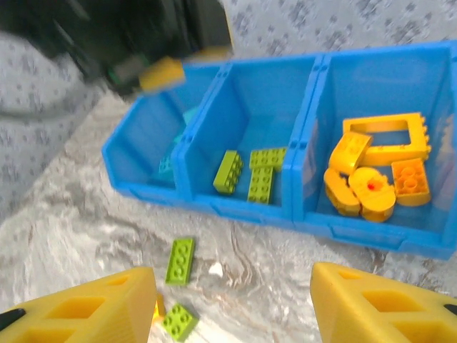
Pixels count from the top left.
Prompt: Scanning the photo bottom row first and moving up, which gets encountered later, the long lime green brick @ (181,255) or the small square lime green brick @ (226,180)?
Response: the small square lime green brick

Prompt: Calling sorted(objects, key=lambda o: o.y) on pixel coordinates with y pointing down, which is first, the small square lime green brick @ (226,180) or the long lime green brick @ (181,255)?
Response: the small square lime green brick

